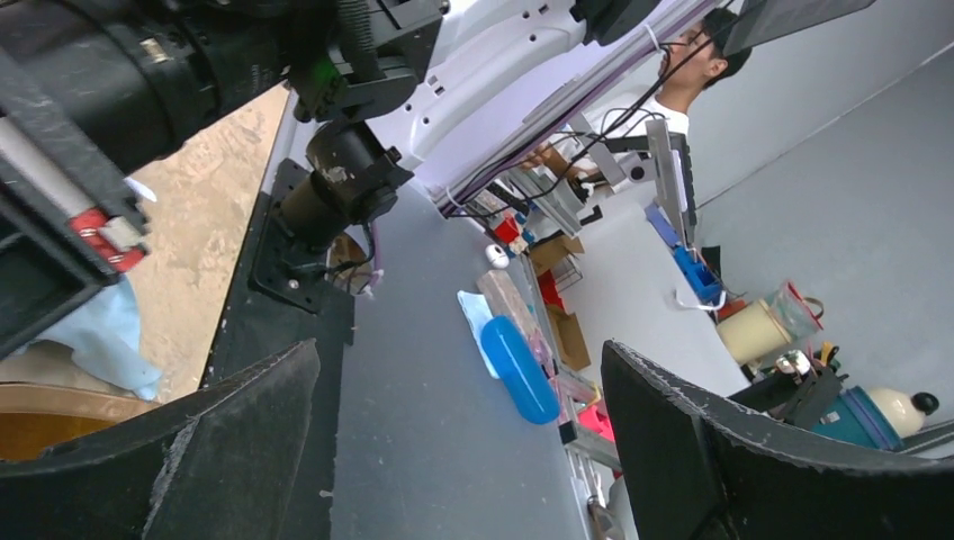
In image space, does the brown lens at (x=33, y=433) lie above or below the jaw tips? Below
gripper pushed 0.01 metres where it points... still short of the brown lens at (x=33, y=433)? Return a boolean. True
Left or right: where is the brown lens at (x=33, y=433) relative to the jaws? Left
